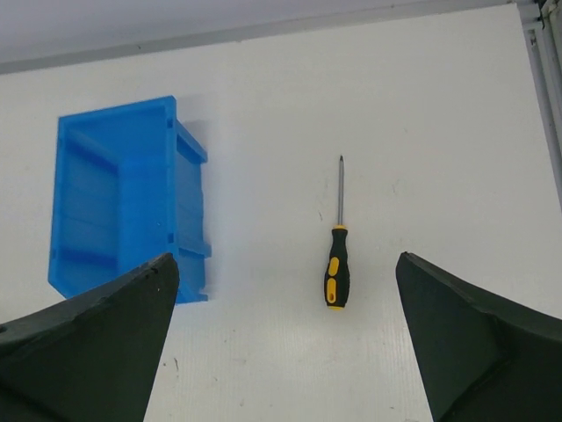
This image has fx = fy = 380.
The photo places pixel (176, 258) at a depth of 16.0 inches.
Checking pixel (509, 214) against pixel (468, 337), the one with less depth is pixel (468, 337).
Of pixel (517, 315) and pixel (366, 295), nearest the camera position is pixel (517, 315).
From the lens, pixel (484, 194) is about 18.3 inches away.
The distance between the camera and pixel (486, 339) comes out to 3.2 inches.
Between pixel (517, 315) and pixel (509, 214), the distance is 17.1 inches.
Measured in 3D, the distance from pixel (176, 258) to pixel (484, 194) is 14.8 inches.
